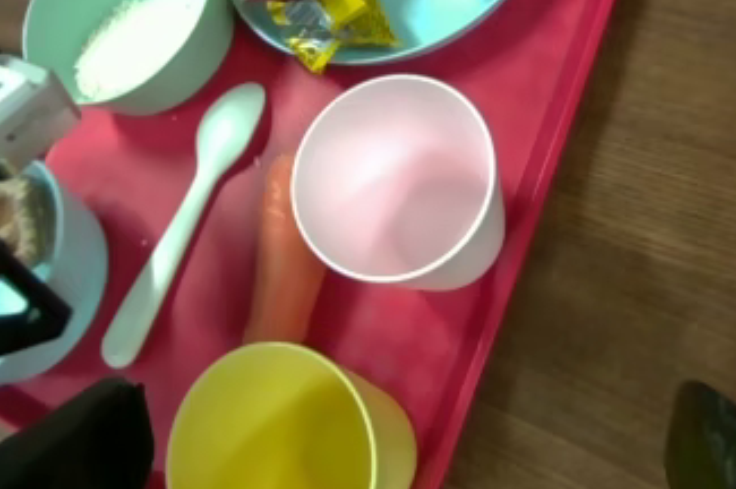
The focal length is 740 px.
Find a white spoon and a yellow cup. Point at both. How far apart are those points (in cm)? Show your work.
White spoon: pixel (234, 114), depth ≈ 38.4 cm
Yellow cup: pixel (295, 444), depth ≈ 30.3 cm
Gap in the image plane ≈ 14.7 cm
Depth gap = 38.4 - 30.3 = 8.1 cm
Distance = √(gap in the image plane² + depth gap²) = √(14.7² + 8.1²) = 16.8 cm
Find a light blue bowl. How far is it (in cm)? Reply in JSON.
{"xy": [435, 3], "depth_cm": 37.5}
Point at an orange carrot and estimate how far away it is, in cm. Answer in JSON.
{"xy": [288, 268], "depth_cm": 32.0}
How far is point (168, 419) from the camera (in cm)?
34.5
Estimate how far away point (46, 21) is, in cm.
40.8
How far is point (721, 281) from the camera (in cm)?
29.4
